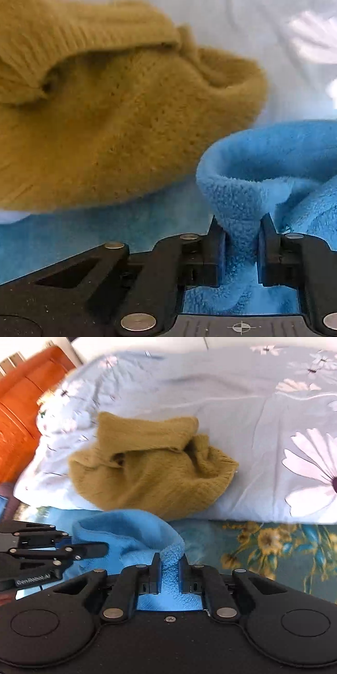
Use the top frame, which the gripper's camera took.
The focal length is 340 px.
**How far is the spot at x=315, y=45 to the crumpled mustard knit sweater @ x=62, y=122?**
~31.3 cm.

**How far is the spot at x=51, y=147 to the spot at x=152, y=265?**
~20.7 cm.

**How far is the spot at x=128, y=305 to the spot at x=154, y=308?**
~0.7 cm.

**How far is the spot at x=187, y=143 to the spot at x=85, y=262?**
~20.8 cm.

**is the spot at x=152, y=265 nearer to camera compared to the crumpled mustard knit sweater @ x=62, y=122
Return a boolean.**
True

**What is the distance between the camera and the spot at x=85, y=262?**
~9.0 cm.

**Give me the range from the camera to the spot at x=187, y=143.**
~28.8 cm.

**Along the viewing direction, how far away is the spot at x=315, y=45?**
~38.1 cm.

